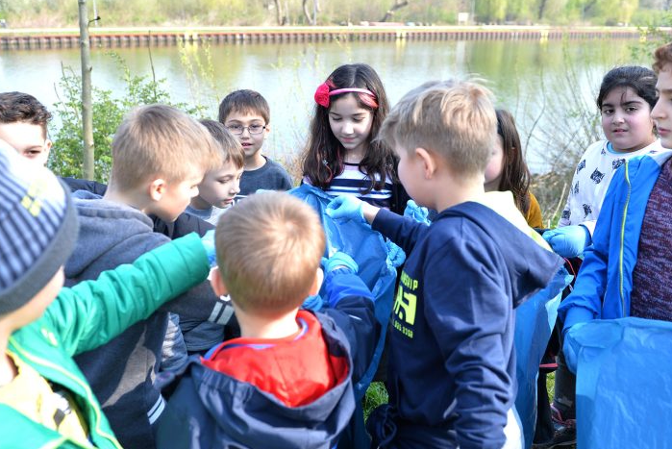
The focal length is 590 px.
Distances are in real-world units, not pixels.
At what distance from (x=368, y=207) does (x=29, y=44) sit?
94.9 ft

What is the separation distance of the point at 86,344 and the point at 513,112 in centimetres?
865

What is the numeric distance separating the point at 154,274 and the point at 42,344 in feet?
0.99

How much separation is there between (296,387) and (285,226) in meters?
0.37

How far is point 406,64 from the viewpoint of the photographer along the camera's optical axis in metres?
17.0

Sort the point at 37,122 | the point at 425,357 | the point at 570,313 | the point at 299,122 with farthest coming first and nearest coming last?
1. the point at 299,122
2. the point at 37,122
3. the point at 570,313
4. the point at 425,357

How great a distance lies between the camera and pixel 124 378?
5.18 feet

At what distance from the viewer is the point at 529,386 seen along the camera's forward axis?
1987 mm

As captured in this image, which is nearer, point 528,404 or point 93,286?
point 93,286

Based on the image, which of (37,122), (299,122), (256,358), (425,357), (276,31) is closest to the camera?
(256,358)

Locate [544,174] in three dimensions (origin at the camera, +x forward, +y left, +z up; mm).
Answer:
(8002, -2868, 687)

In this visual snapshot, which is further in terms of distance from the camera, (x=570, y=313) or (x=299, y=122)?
(x=299, y=122)

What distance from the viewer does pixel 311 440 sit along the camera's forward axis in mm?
1314

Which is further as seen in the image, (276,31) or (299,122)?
(276,31)

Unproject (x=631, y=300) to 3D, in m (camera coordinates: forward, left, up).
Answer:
(1.94, -0.99, -0.25)

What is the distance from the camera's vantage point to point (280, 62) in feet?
23.5

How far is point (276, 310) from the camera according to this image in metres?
1.34

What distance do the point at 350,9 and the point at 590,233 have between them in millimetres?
47364

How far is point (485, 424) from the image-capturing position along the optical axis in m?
1.34

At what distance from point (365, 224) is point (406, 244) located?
0.79ft

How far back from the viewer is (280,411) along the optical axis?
1.27 metres

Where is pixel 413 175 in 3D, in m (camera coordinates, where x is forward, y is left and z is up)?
(1.68, -0.22, 0.14)

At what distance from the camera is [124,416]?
5.24 ft
